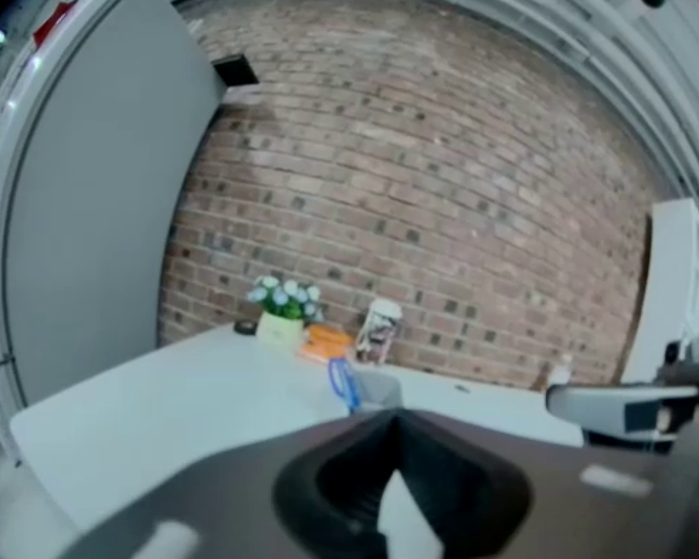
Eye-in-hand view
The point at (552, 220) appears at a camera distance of 22.4 inches.
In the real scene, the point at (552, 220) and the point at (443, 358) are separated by 26.0 inches, point to point.
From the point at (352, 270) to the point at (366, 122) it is 19.0 inches.
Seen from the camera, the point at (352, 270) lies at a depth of 24.9 inches.
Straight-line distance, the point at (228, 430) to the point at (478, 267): 28.3 inches.
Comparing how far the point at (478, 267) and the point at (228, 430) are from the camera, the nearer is the point at (228, 430).
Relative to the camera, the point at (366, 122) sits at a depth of 24.5 inches.
